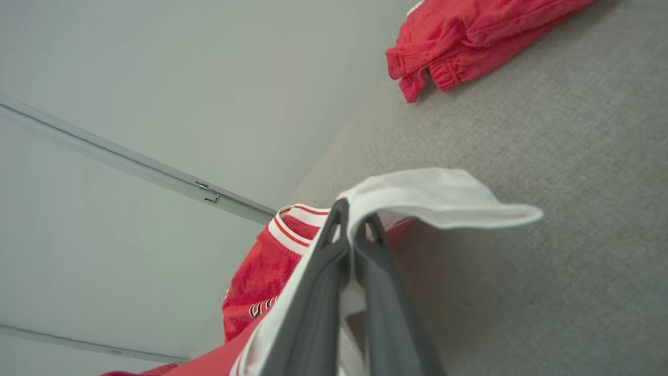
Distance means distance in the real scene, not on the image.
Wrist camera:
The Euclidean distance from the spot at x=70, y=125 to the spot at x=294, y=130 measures 484 millimeters.
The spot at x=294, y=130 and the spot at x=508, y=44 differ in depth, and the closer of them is the spot at x=508, y=44.
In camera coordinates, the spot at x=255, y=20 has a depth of 562 millimeters.
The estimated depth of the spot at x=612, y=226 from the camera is 119 millimeters.
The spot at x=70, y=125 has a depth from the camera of 605 millimeters.
